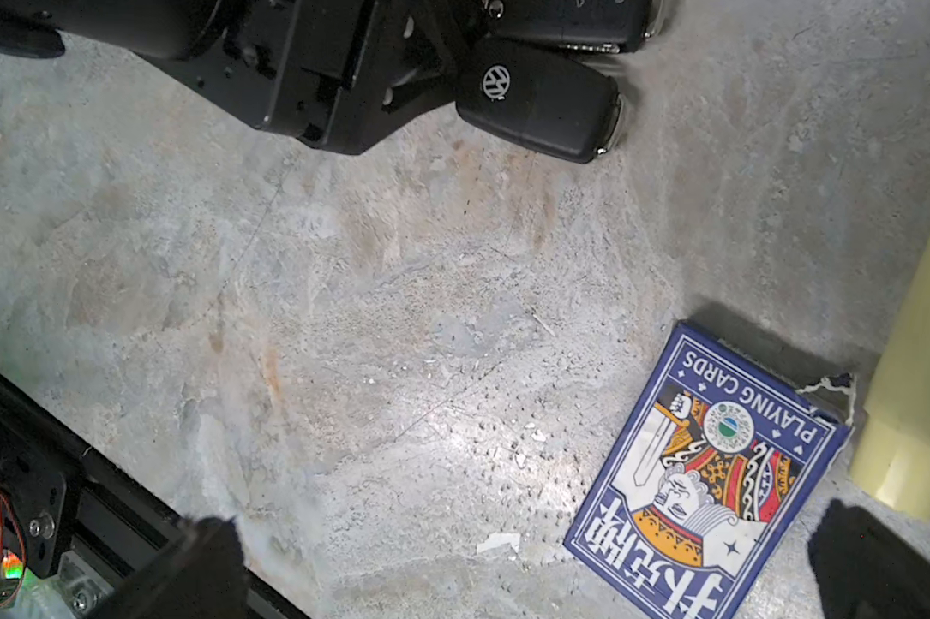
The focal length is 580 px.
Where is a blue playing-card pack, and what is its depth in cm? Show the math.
Pixel: (726, 447)
Endpoints: (628, 598), (767, 373)
Span in pixels = √((767 - 628)² + (598 - 373)²) = 264 px
Actual span ≈ 8.6 cm
Distance = focal length × actual span / span in pixels = 580 × 8.6 / 264 = 18.9 cm
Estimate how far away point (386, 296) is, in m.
0.267
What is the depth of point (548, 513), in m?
0.231
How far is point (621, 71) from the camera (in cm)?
22.9
